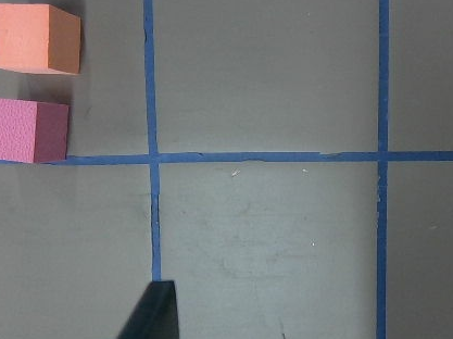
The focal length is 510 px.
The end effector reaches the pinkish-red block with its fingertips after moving 28.0 centimeters to the left, 0.4 centimeters up and 33.0 centimeters forward.
